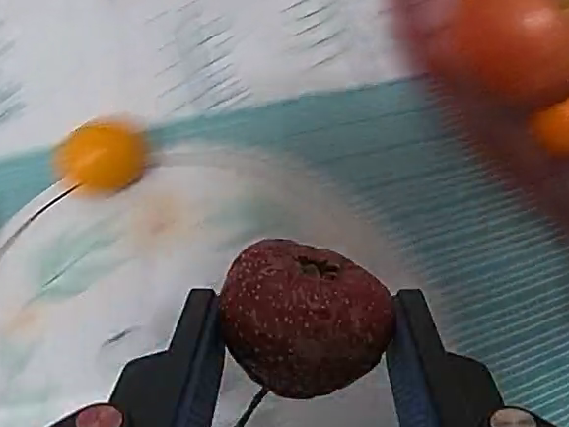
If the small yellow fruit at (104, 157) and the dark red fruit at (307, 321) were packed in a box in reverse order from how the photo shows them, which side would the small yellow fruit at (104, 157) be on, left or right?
Right.
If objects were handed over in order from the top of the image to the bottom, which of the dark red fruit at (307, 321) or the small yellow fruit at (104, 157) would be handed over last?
The dark red fruit.
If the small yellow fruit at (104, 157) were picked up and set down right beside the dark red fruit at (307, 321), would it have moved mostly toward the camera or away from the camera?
Toward the camera.
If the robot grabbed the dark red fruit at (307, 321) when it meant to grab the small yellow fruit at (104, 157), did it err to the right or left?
Right.
